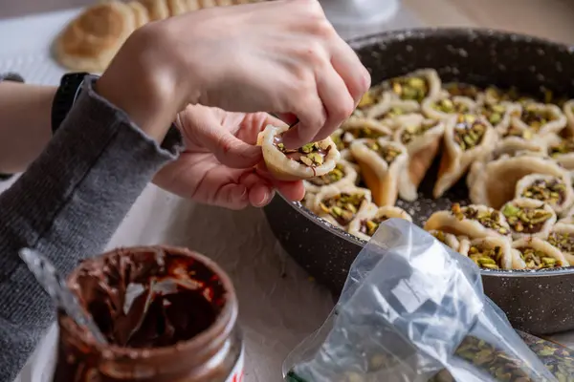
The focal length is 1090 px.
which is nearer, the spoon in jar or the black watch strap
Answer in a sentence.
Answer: The spoon in jar is the nearer one.
